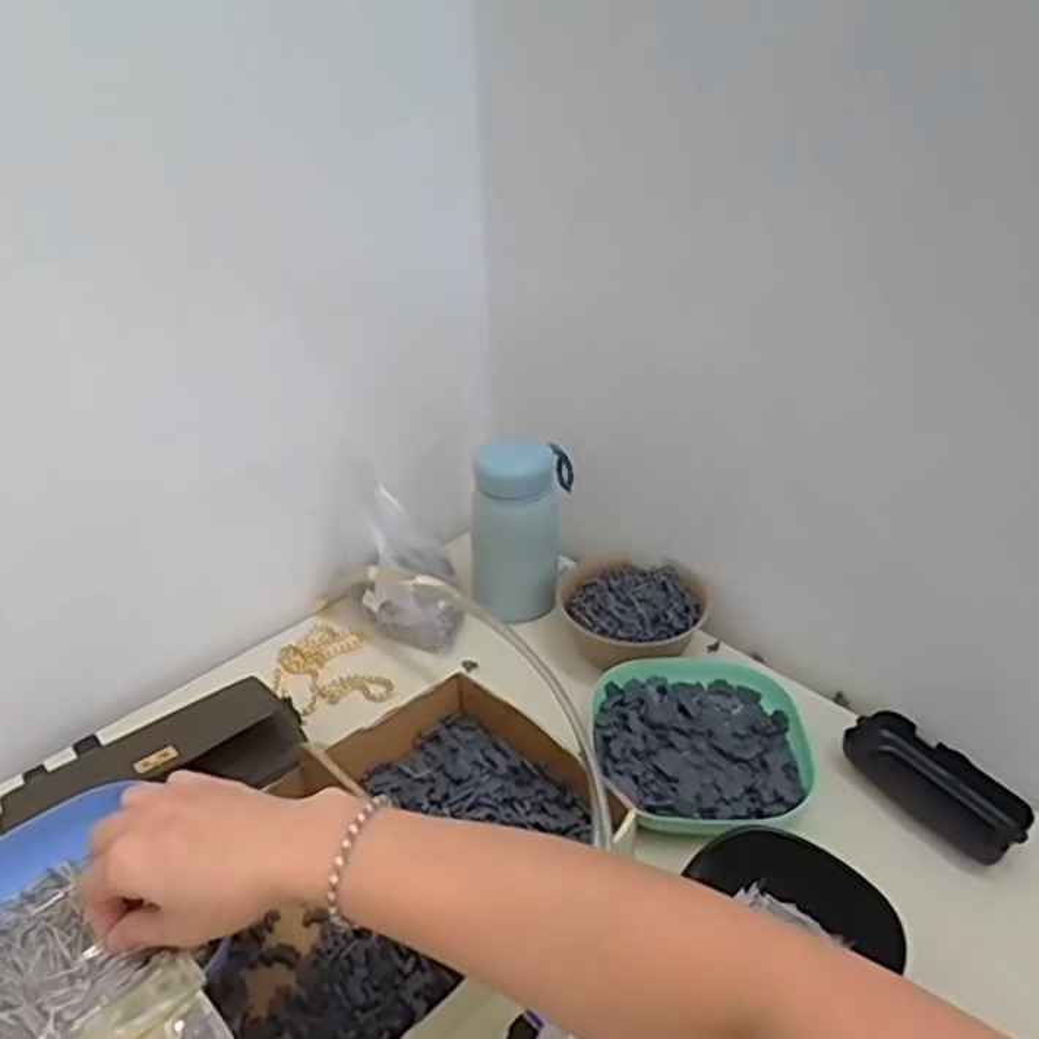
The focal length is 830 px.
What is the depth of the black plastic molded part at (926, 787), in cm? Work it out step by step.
Endpoints: (857, 719), (1024, 842)
Actual size ≈ 13.2 cm
Size in the image = √((1024 - 857)² + (842 - 719)²) = 207 px
Distance from the camera = focal length × actual size / size in the image = 830 × 13.2 / 207 = 52.9 cm
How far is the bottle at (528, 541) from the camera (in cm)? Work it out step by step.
Endpoints: (524, 437), (518, 623)
Actual size ≈ 15.0 cm
Size in the image = √((524 - 518)² + (623 - 437)²) = 186 px
Distance from the camera = focal length × actual size / size in the image = 830 × 15.0 / 186 = 66.9 cm
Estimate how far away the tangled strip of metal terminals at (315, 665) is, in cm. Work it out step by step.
Endpoints: (273, 690), (362, 634)
Actual size ≈ 8.1 cm
Size in the image = √((362 - 273)² + (690 - 634)²) = 105 px
Distance from the camera = focal length × actual size / size in the image = 830 × 8.1 / 105 = 64.0 cm
